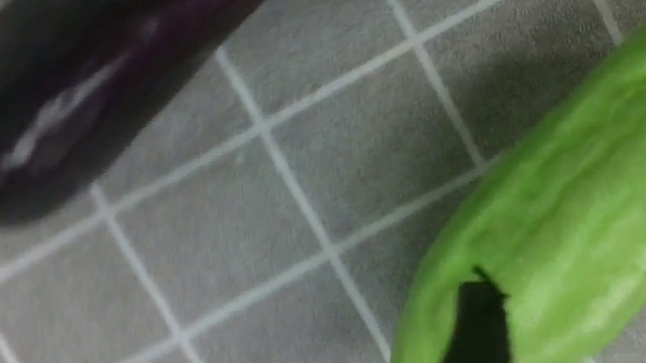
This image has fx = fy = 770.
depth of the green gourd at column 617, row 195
about 15.5 centimeters
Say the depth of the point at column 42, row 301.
about 22.7 centimeters
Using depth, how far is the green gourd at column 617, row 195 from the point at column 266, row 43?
about 10.1 centimeters
